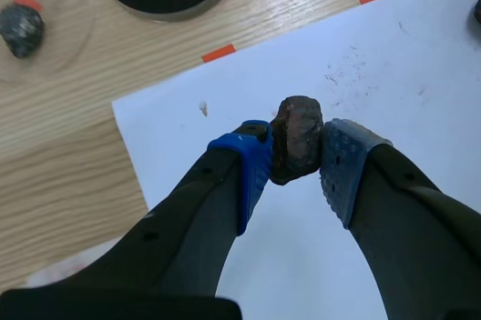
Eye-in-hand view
Which one's nearer, the white paper at (x=445, y=115) or the brown mineral at (x=298, y=138)? brown mineral
How about the dark grey rock at (x=19, y=27), does it exceed 1cm across? Yes or no? yes
Next, the distance between the dark grey rock at (x=19, y=27) and the brown mineral at (x=298, y=138). [cm] Leave out the unit. 16.7
